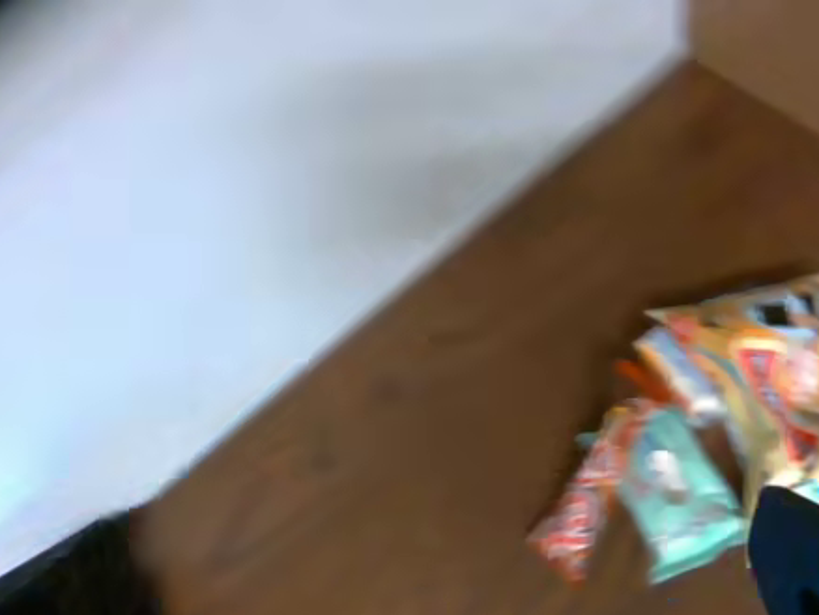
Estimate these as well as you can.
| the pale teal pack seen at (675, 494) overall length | 0.113 m |
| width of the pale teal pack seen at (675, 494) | 0.074 m |
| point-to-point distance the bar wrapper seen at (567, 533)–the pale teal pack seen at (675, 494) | 0.094 m |
